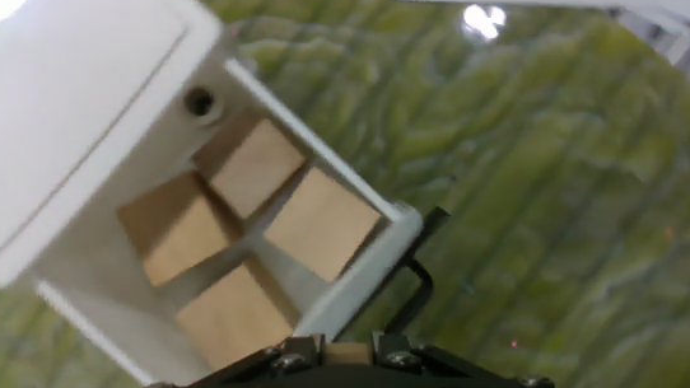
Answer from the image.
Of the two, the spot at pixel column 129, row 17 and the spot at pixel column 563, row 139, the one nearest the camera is the spot at pixel column 129, row 17.
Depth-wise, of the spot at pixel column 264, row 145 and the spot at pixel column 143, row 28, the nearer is the spot at pixel column 143, row 28.
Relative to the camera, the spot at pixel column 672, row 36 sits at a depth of 47.1 centimeters.
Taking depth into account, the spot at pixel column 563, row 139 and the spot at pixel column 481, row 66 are 9.1 centimeters apart.
